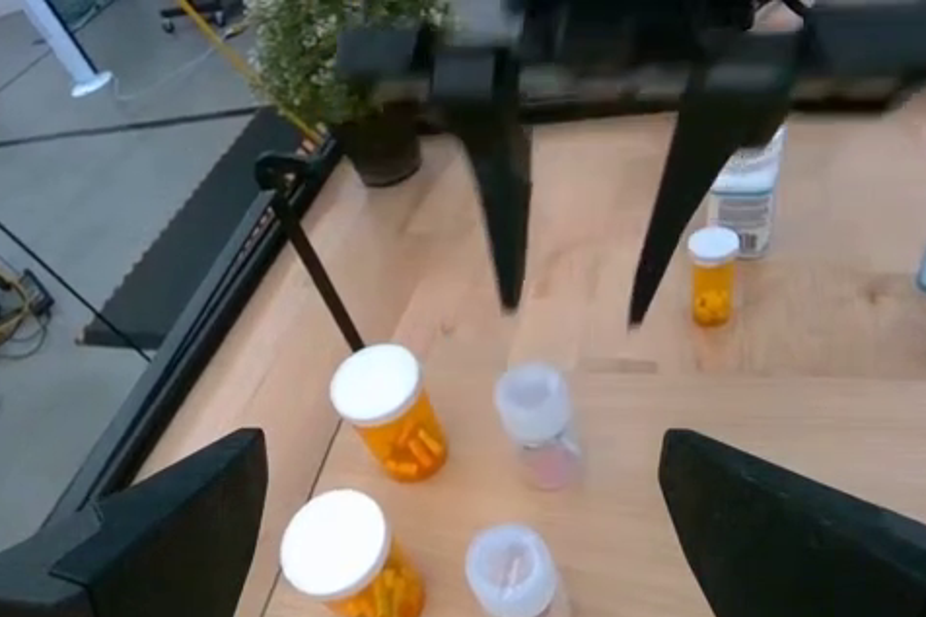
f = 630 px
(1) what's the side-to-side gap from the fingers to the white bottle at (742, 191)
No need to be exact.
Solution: 20cm to the right
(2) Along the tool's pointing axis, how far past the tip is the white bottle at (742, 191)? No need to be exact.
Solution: 30cm
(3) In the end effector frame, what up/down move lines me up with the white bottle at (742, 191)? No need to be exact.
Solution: 2cm up
